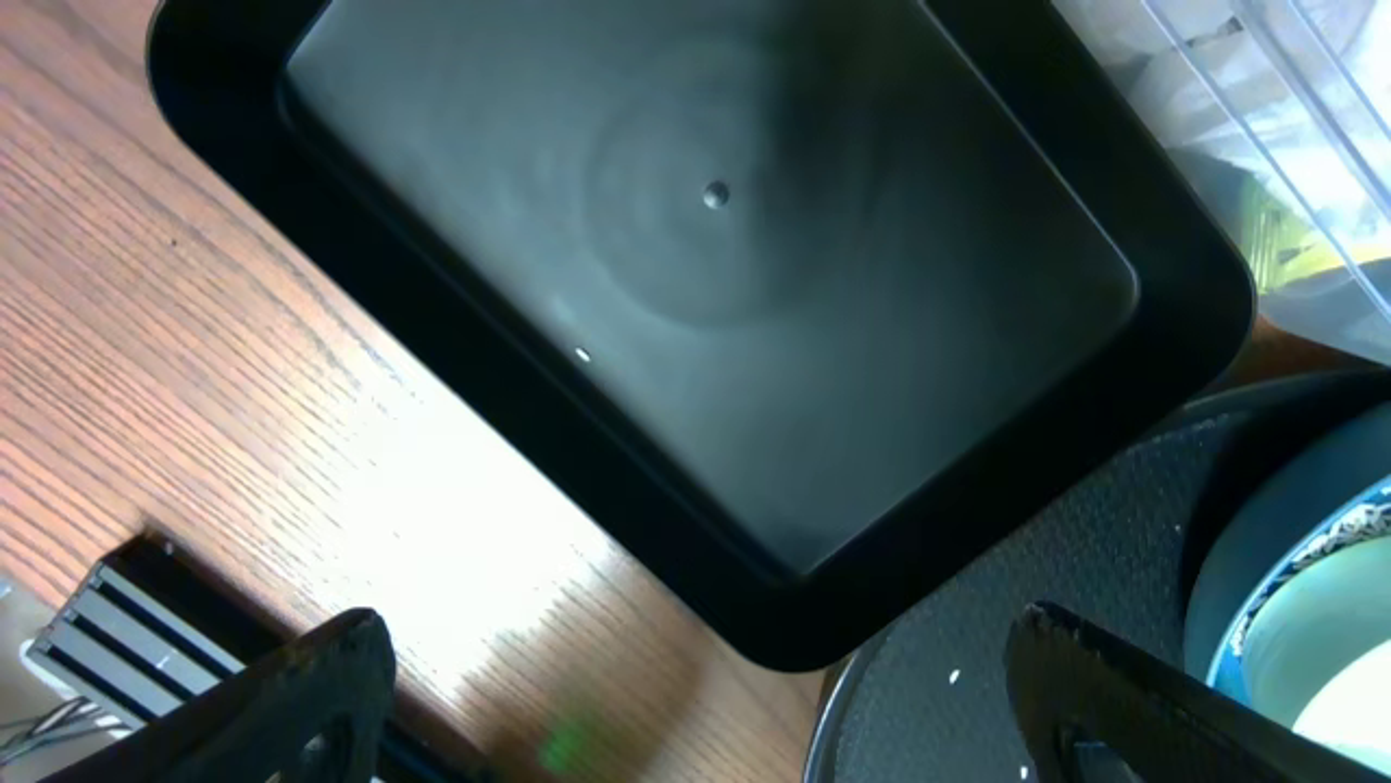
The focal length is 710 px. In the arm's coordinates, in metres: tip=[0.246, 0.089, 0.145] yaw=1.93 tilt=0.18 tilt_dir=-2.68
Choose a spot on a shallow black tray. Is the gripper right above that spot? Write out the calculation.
Shallow black tray: pixel (892, 290)
Spot straight below the gripper: (705, 366)
Gap right in the image ≈ 0.061 m
Gap up in the image ≈ 0.027 m
Image right, in the arm's axes = (cos(yaw), sin(yaw)) = (cos(1.93), sin(1.93)) = (-0.352, 0.936)
Image up, in the arm's axes = (-sin(yaw), cos(yaw)) = (-0.936, -0.352)
Move = gap right * image right + gap up * image up = 0.061 * (-0.352, 0.936) + 0.027 * (-0.936, -0.352) = (-0.047, 0.048) m
New position = tip + move = (0.246, 0.089) + (-0.047, 0.048) = (0.199, 0.137) m
Distance to move = sqrt((-0.047)^2 + 0.048^2) = 0.067 m
Lined up (within 0.02 m)? 0.067 >= 0.02, so no
